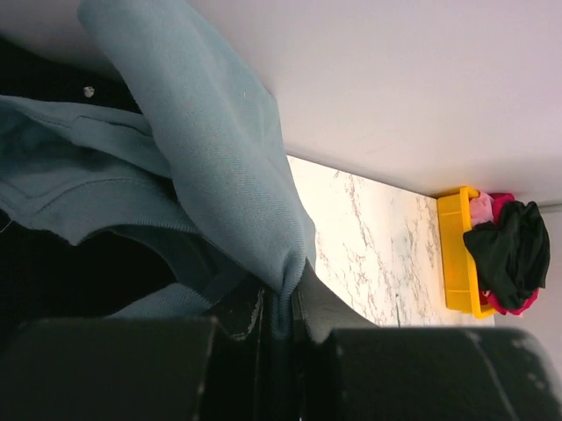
**Question:** Do you think the yellow bin at 452,254 or the blue fabric at 220,149 is closer to the camera? Answer in a sentence.
**Answer:** Of the yellow bin at 452,254 and the blue fabric at 220,149, the one in front from the camera's view is the blue fabric.

**Question:** please estimate depth for the black shirt at 509,250
No need to be exact. Answer in a sentence.
**Answer:** The black shirt at 509,250 has a depth from the camera of 64 centimetres.

**Question:** Is distance camera to pixel 394,86 smaller than 14 centimetres?
**Answer:** no

**Question:** Which of the two, pixel 514,176 or pixel 369,161, is further from the camera? Answer in a sentence.
**Answer:** Ranking pixel 514,176 and pixel 369,161 by depth, the farther comes out as pixel 514,176.

**Question:** How far does pixel 462,51 lie from the point of view of this shot? No need to be exact. Tell me briefly.
**Answer:** The photo places pixel 462,51 at a depth of 22 centimetres.

